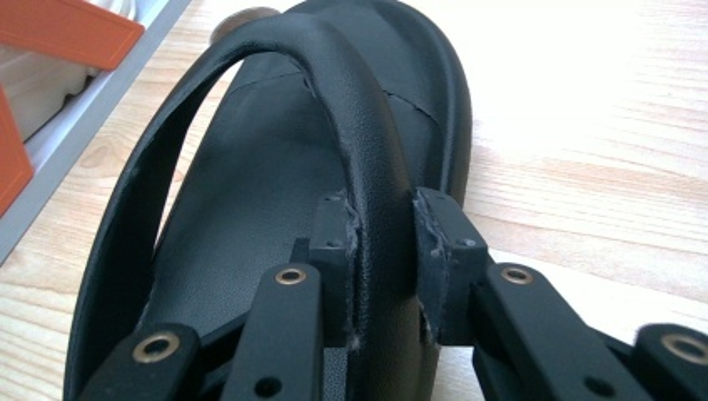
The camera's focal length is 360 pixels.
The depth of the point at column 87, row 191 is 18 cm.
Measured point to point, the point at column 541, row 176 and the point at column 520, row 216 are 2 cm apart.
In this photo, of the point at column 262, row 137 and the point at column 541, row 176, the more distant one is the point at column 262, row 137.
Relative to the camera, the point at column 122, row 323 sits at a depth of 15 cm.
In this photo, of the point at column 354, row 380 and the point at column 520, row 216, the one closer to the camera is the point at column 354, row 380.
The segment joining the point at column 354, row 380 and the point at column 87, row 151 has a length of 20 cm.
